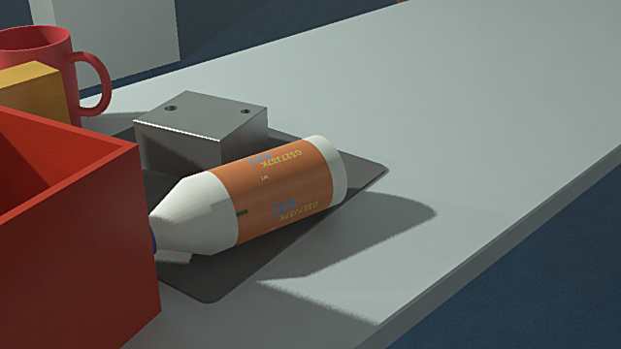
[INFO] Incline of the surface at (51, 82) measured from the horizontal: 90 degrees
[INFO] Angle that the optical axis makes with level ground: 29 degrees
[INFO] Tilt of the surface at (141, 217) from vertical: 0 degrees
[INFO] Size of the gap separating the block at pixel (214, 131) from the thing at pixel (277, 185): 4.0 cm
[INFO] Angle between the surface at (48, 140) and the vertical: 0 degrees
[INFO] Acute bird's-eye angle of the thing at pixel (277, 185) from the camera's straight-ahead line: 53 degrees
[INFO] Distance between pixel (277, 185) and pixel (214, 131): 11.6 cm
